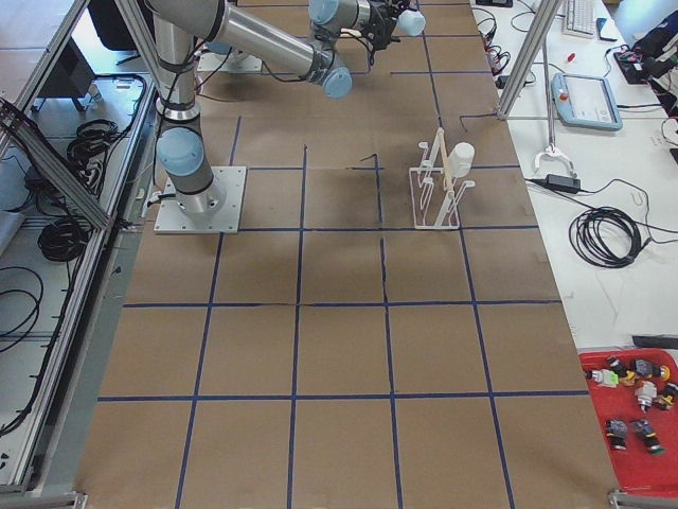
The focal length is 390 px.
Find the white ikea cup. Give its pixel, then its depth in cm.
(461, 159), 112.0 cm
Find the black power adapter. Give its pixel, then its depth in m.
(558, 182), 1.334 m
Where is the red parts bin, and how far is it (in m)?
(637, 470), 0.921 m
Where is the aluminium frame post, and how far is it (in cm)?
(542, 22), 110.2 cm
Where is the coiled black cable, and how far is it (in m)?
(606, 237), 1.242 m
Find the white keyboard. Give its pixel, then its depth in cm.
(582, 22), 176.6 cm
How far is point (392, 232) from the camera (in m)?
1.175
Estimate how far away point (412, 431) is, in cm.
90.8
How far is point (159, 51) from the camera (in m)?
0.935
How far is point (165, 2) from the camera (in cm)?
73.6
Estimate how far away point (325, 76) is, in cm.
95.5
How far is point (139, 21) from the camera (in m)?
1.104
